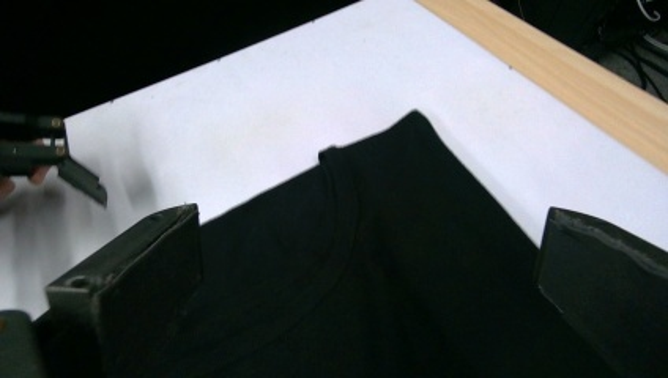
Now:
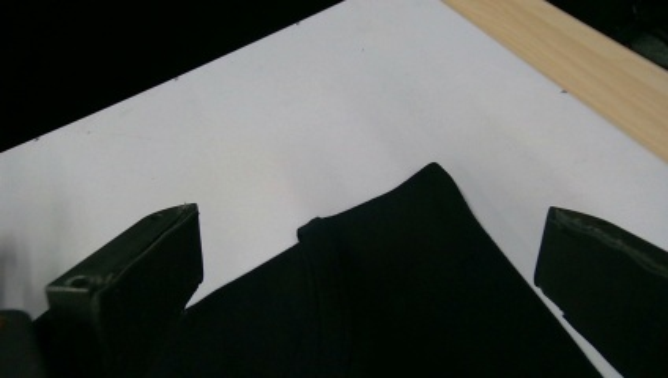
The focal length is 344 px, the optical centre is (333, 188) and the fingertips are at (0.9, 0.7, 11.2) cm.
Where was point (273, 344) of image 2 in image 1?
[300, 226]
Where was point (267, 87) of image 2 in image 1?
[291, 65]
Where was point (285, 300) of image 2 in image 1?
[310, 198]
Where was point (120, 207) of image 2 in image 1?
[183, 145]
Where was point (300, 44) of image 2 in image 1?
[315, 36]
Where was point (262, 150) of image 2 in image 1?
[289, 106]
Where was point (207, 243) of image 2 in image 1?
[249, 167]
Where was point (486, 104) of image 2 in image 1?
[454, 75]
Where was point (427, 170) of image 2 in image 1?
[410, 115]
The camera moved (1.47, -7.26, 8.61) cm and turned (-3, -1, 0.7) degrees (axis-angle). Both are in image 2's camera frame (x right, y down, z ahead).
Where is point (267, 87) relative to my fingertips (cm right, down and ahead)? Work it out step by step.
Match in image 1: (291, 65)
Lens distortion: small
With the camera's turn undone = (291, 65) rotated by (3, 1, -0.7) degrees = (295, 45)
Shift in y = 45 - 87 = -42 px
Pixels from centre = 45 - 188 = -143 px
Depth = (focal length * move down - pixels from centre * move ahead) / shift = (344 * (-7.26) - (-143) * 8.61) / (-42) = (-2497.44 - (-1231.23)) / (-42) = -1266.21 / (-42) = 30.1 cm
Right of the camera: about -5.9 cm
Down from the camera: about -9.0 cm
From the fingertips = (right, down, depth) - fingertips = (-5.9, -9.0, 30.1) - (0.9, 0.7, 11.2) = (-6.8, -9.7, 18.9) cm
Between the fingers? no
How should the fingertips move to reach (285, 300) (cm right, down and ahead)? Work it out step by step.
Match in image 1: (310, 198)
Lens distortion: small
With the camera's turn undone = (310, 198) rotated by (3, 1, -0.7) degrees = (316, 180)
Shift in y = 180 - 300 = -120 px
Pixels from centre = 180 - 188 = -8 px
Depth = (focal length * move down - pixels from centre * move ahead) / shift = (344 * (-7.26) - (-8) * 8.61) / (-120) = (-2497.44 - (-68.88)) / (-120) = -2428.56 / (-120) = 20.2 cm
Right of the camera = (x - centre x) * depth / focal length = (285 - 333) * 20.2 / 344 = -2.8 cm
Down from the camera = (y - centre y) * depth / focal length = (300 - 188) * 20.2 / 344 = 6.6 cm
From the fingertips = (right, down, depth) - fingertips = (-2.8, 6.6, 20.2) - (0.9, 0.7, 11.2) = (-3.7, 5.9, 9.0) cm
Between the fingers? no
